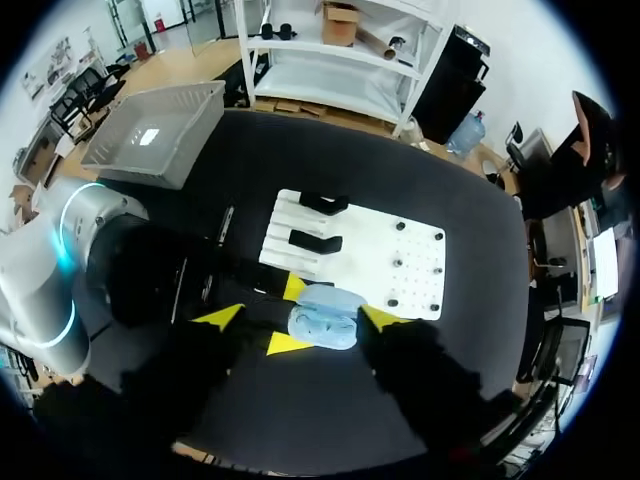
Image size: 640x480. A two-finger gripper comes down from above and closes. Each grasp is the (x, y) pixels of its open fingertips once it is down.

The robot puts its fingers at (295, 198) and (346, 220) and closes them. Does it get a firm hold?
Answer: Yes

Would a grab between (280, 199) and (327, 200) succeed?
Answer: No

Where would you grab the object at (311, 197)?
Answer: [[319, 220], [323, 194]]

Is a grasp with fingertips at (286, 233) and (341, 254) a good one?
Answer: Yes

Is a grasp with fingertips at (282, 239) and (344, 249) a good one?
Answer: Yes

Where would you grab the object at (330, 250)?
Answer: [[310, 260], [316, 231]]

